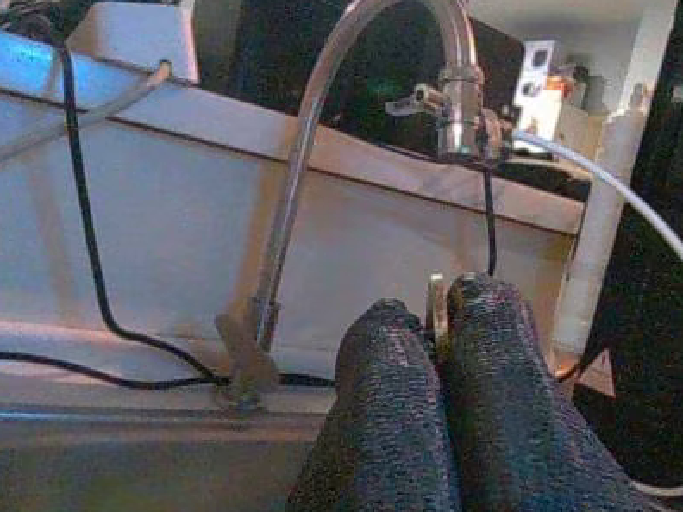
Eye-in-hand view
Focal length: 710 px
distance camera to the surface at (202, 121) = 21 in
farther from viewpoint the surface at (623, 114) vs the surface at (513, 435) = The surface at (623, 114)
the surface at (642, 187) depth from viewpoint = 23 in
depth of the surface at (281, 33) = 24 in
sensor-to-surface at (559, 333) distance = 25 in
depth to the surface at (116, 78) = 19 in
